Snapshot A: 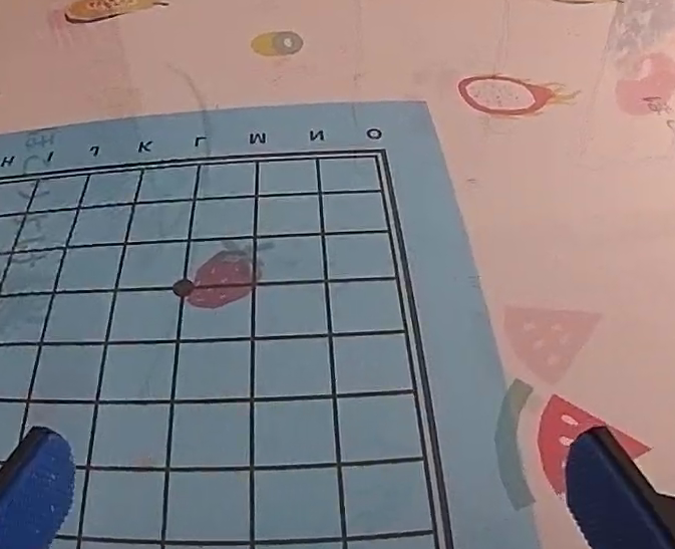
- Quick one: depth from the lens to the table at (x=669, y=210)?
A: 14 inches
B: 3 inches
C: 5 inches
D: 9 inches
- D: 9 inches
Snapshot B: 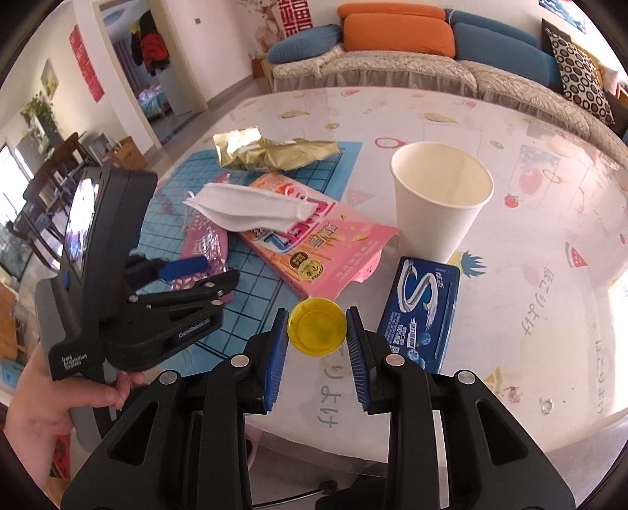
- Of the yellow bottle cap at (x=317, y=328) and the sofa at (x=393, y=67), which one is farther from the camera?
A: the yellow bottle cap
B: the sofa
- B: the sofa
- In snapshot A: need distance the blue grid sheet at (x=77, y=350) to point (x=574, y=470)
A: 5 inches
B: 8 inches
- A: 5 inches
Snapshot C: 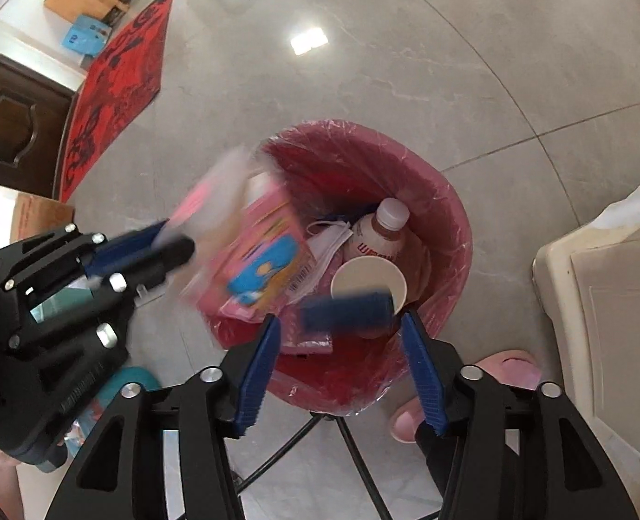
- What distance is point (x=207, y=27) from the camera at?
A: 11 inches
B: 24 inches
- B: 24 inches
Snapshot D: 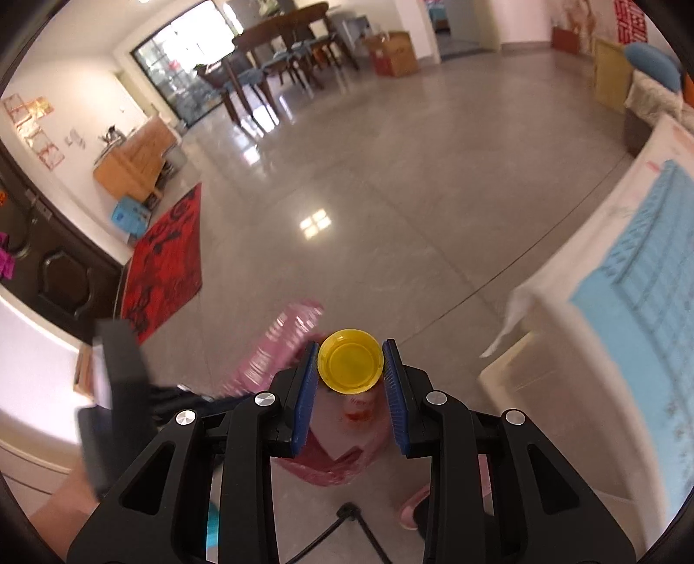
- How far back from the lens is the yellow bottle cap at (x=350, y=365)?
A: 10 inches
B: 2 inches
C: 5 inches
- C: 5 inches
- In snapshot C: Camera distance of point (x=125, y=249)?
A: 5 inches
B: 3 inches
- A: 5 inches
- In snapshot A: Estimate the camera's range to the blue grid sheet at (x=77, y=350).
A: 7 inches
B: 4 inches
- A: 7 inches
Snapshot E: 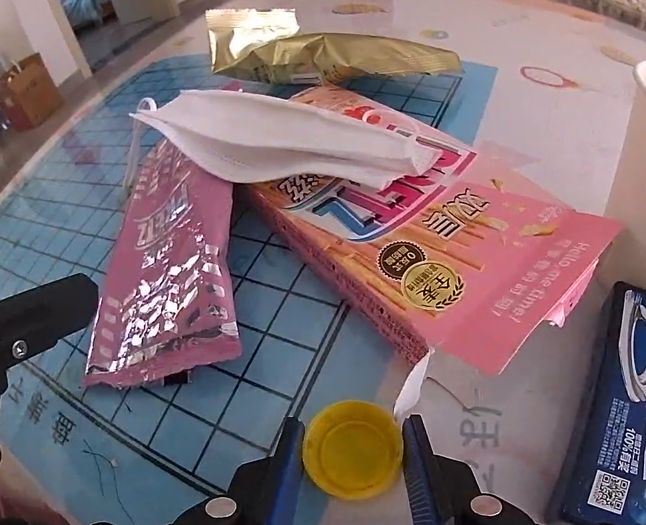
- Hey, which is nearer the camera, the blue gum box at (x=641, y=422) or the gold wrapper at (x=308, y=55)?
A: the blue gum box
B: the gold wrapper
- A: the blue gum box
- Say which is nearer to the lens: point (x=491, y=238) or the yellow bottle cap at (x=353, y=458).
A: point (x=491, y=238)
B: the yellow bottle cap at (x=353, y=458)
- B: the yellow bottle cap at (x=353, y=458)
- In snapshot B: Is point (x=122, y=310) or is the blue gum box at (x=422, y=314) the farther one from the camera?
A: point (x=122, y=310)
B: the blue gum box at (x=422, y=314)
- B: the blue gum box at (x=422, y=314)
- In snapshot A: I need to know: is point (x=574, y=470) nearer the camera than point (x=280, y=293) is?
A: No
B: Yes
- B: Yes
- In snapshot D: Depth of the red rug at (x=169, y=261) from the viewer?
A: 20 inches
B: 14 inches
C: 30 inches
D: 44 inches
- D: 44 inches
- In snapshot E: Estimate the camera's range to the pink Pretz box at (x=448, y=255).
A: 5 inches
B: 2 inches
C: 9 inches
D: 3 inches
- A: 5 inches
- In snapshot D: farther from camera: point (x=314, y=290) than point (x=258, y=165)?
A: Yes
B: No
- B: No
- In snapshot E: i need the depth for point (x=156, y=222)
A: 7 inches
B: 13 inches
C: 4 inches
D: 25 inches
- A: 7 inches
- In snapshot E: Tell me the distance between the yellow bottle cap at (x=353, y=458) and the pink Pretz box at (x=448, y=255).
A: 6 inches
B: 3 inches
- B: 3 inches
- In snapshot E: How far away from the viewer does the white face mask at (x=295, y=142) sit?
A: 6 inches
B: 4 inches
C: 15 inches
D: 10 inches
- A: 6 inches
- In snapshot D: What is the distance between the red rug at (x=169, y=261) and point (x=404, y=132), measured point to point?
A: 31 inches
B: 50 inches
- B: 50 inches
